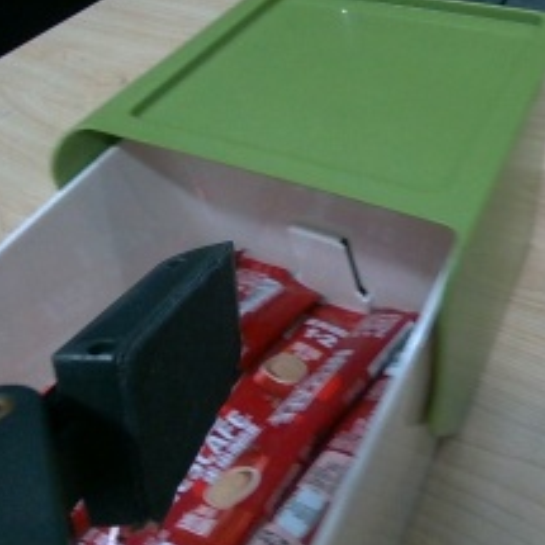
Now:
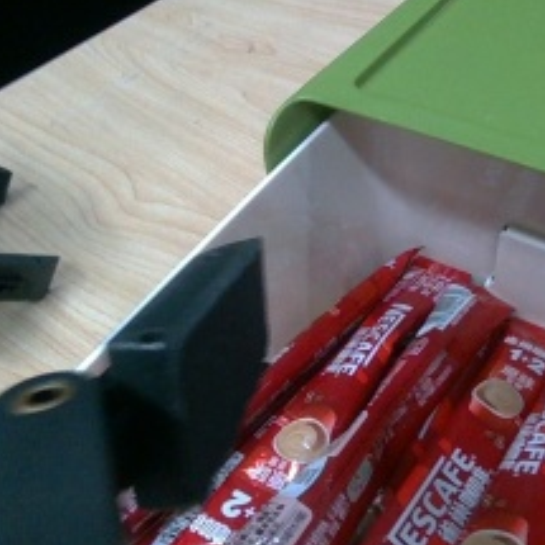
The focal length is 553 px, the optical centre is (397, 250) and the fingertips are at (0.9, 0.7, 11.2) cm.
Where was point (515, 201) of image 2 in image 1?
[278, 201]
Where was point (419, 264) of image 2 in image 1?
[243, 265]
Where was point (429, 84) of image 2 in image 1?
[198, 109]
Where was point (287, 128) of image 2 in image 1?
[74, 154]
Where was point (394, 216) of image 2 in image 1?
[209, 225]
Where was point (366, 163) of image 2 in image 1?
[170, 180]
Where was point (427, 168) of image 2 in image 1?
[214, 181]
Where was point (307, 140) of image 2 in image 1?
[95, 163]
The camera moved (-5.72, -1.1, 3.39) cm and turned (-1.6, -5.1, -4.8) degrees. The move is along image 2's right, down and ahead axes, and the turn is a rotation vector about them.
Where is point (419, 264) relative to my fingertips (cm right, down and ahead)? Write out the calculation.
In image 1: (243, 265)
Lens distortion: small
Without the rotation = (243, 265) rotated by (1.6, 5.1, 4.8) degrees = (295, 239)
Shift in x = 295 - 419 = -124 px
Pixels from centre = 295 - 397 = -102 px
Depth = (focal length * move right - pixels from centre * move ahead) / shift = (553 * (-5.72) - (-102) * 3.39) / (-124) = (-3163.16 - (-345.78)) / (-124) = -2817.38 / (-124) = 22.7 cm
Right of the camera = (x - centre x) * depth / focal length = (419 - 397) * 22.7 / 553 = 0.9 cm
Down from the camera = (y - centre y) * depth / focal length = (264 - 250) * 22.7 / 553 = 0.6 cm
From the fingertips = (right, down, depth) - fingertips = (0.9, 0.6, 22.7) - (0.9, 0.7, 11.2) = (0.0, -0.1, 11.5) cm
Would the fingertips close on that exact spot? no
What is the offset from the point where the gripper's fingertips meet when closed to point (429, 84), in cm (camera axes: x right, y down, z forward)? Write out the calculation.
In image 1: (198, 109)
Lens distortion: small
Without the rotation = (198, 109) rotated by (1.6, 5.1, 4.8) degrees = (263, 83)
Shift in x = 263 - 429 = -166 px
Pixels from centre = 263 - 397 = -134 px
Depth = (focal length * move right - pixels from centre * move ahead) / shift = (553 * (-5.72) - (-134) * 3.39) / (-166) = (-3163.16 - (-454.26)) / (-166) = -2708.9 / (-166) = 16.3 cm
Right of the camera = (x - centre x) * depth / focal length = (429 - 397) * 16.3 / 553 = 0.9 cm
Down from the camera = (y - centre y) * depth / focal length = (84 - 250) * 16.3 / 553 = -4.9 cm
From the fingertips = (right, down, depth) - fingertips = (0.9, -4.9, 16.3) - (0.9, 0.7, 11.2) = (0.0, -5.6, 5.1) cm
Would the fingertips close on that exact spot? no
